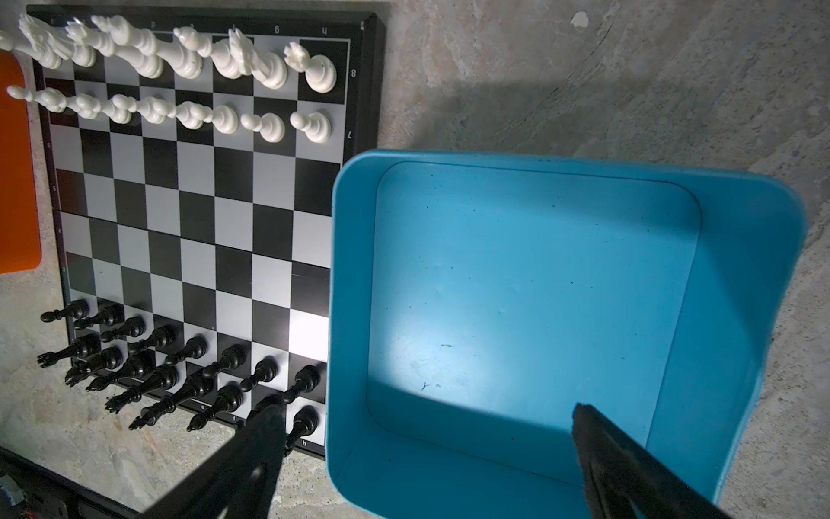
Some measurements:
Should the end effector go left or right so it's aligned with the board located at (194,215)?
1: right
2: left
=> 2
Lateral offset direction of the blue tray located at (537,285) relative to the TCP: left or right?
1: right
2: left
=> 1
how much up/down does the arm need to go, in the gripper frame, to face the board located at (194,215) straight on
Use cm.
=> Up: 1.7 centimeters.
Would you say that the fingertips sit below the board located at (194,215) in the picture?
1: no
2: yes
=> 2
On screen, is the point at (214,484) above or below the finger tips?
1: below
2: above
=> 1
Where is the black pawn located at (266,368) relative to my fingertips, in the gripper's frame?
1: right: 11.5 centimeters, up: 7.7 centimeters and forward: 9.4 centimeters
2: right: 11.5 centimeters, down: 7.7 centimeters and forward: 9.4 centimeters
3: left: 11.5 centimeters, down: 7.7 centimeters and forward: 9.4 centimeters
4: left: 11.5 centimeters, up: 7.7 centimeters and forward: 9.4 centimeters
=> 3
